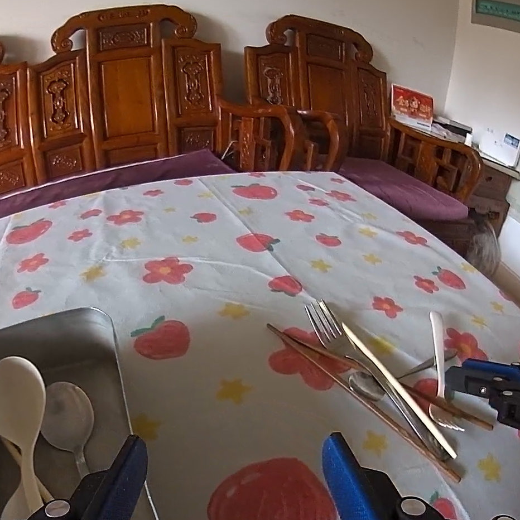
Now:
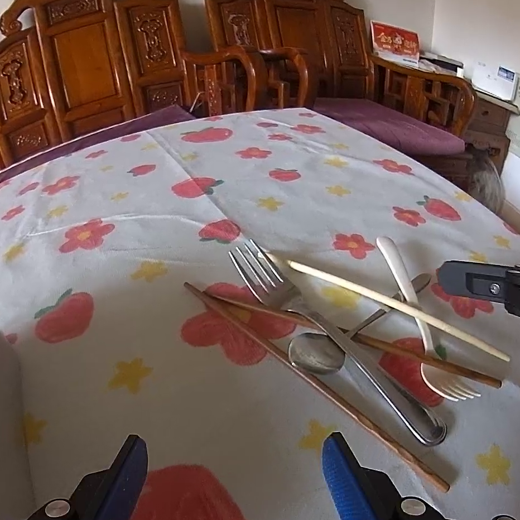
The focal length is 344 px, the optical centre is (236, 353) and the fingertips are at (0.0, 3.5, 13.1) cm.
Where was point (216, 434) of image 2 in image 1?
[305, 437]
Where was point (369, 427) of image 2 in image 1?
[406, 436]
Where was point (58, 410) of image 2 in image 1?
[171, 414]
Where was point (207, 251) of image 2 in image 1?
[278, 300]
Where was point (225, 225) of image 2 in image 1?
[289, 280]
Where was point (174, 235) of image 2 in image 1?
[249, 283]
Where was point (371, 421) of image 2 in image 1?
[408, 433]
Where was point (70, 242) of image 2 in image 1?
[152, 274]
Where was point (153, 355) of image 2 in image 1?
[250, 377]
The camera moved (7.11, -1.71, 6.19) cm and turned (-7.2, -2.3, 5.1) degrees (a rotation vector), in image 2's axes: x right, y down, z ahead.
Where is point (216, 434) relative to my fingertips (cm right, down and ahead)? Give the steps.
Same point in image 1: (305, 437)
Lens distortion: small
Corrected for the turn = (305, 437) rotated by (7.2, 2.3, -5.1) degrees = (323, 386)
Shift in x = 323 − 216 = 107 px
Pixels from centre = 323 − 236 = 87 px
Depth = (focal length × move right − pixels from centre × move ahead) ÷ shift = (344 × 7.11 − 87 × 6.19) ÷ 107 = (2445.84 − 538.53) ÷ 107 = 1907.31 ÷ 107 = 17.8 cm
Right of the camera = (x − centre x) × depth ÷ focal length = (216 − 236) × 17.8 ÷ 344 = -1.0 cm
Down from the camera = (y − centre y) × depth ÷ focal length = (434 − 353) × 17.8 ÷ 344 = 4.2 cm
Offset = (right, down, depth) − fingertips = (-1.0, 4.2, 17.8) − (0.0, 3.5, 13.1) = (-1.0, 0.7, 4.7) cm
If I closed now, would that point be between the fingertips? no
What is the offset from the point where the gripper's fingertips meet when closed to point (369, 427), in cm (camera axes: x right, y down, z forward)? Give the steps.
Same point in image 1: (406, 436)
Lens distortion: too large to triangulate
Depth ≈ 16.8 cm
Right of the camera ≈ 7.0 cm
Down from the camera ≈ 3.9 cm
Offset = (right, down, depth) − fingertips = (7.0, 3.9, 16.8) − (0.0, 3.5, 13.1) = (7.0, 0.4, 3.7) cm
If I closed now, would that point be between the fingertips? no
